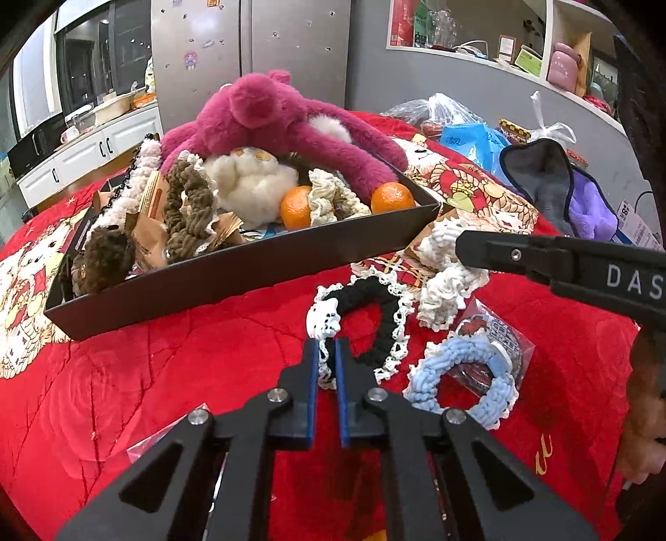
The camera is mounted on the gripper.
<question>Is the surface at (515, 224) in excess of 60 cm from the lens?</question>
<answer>No</answer>
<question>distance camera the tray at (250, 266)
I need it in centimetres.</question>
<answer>About 14.8 cm</answer>
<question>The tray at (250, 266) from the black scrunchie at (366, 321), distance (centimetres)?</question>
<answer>About 7.7 cm</answer>
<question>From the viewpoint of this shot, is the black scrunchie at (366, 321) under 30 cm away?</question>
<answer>Yes</answer>
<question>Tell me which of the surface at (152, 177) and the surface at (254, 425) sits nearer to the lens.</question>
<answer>The surface at (254, 425)</answer>
